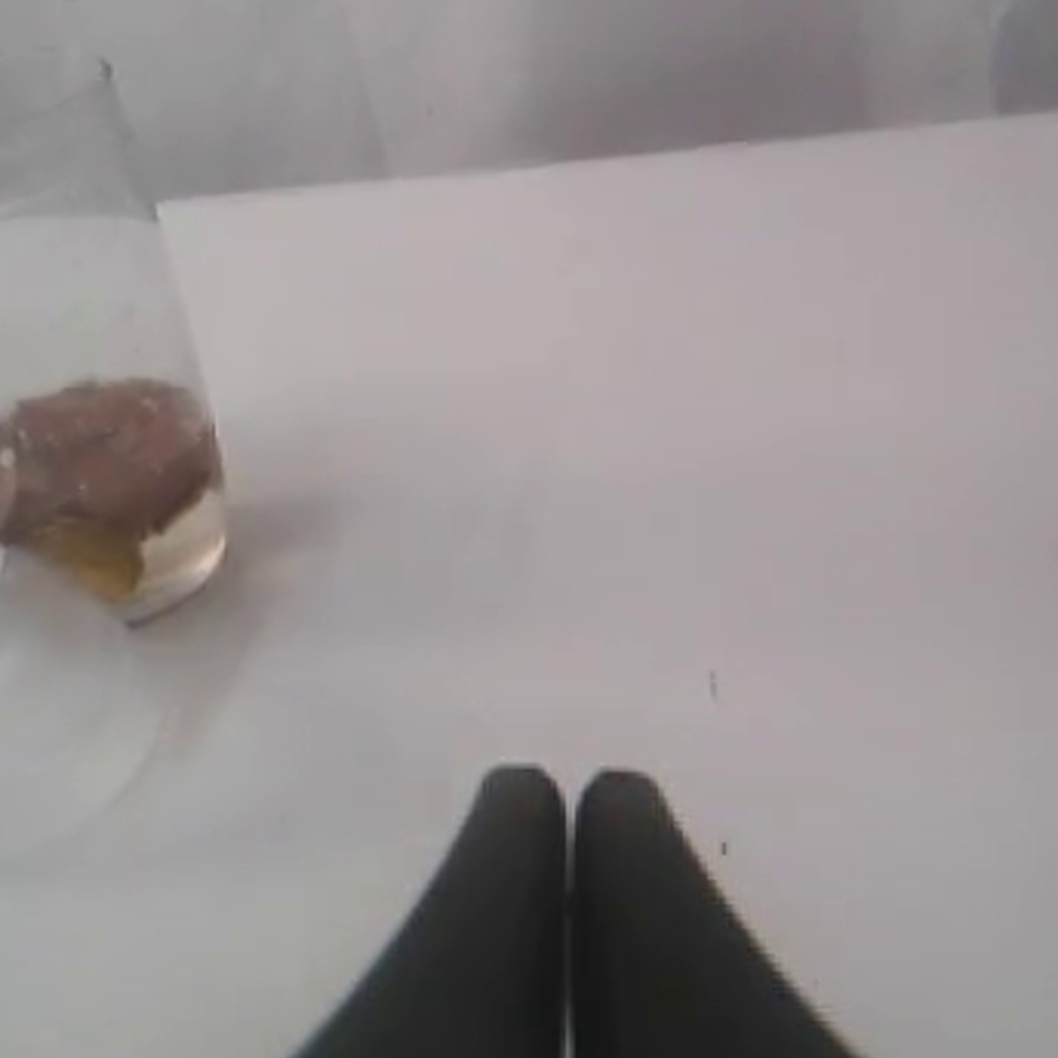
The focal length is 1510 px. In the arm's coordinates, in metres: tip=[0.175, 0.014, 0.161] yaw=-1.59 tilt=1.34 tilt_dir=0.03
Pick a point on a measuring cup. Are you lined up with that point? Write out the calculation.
Measuring cup: pixel (29, 309)
Going straight down, the gripper lands: below the image
Error right in the image ≈ -0.154 m
Error up in the image ≈ 0.291 m
Image right, in the arm's axes = (cos(yaw), sin(yaw)) = (cos(-1.59), sin(-1.59)) = (-0.019, -1.000)
Image up, in the arm's axes = (-sin(yaw), cos(yaw)) = (1.000, -0.019)
Move = error right × image right + error up × image up = -0.154 × (-0.019, -1.000) + 0.291 × (1.000, -0.019) = (0.294, 0.148) m
New position = tip + move = (0.175, 0.014) + (0.294, 0.148) = (0.469, 0.162) m
Distance to move = √(0.294² + 0.148²) = 0.329 m
Lined up (within 0.02 m)? 0.329 ≥ 0.02, so no
